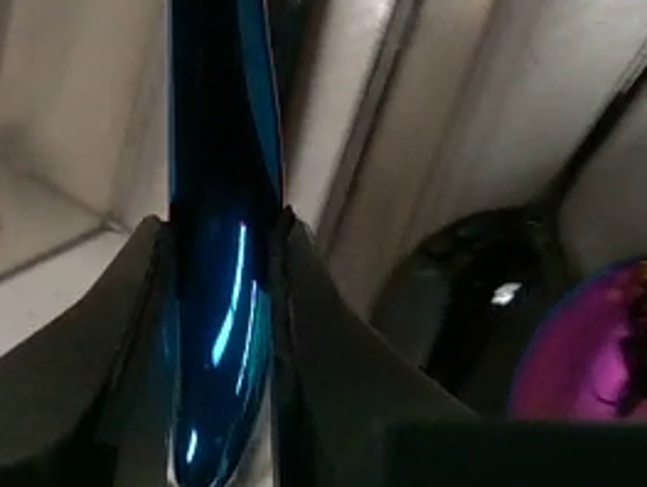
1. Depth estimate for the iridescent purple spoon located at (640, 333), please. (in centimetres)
about 19.3 cm
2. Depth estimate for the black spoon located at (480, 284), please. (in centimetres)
about 20.5 cm
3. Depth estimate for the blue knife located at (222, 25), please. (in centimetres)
about 12.2 cm
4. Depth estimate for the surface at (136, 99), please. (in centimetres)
about 25.0 cm
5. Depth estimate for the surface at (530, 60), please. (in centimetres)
about 20.2 cm
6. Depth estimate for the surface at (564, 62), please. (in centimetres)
about 19.9 cm
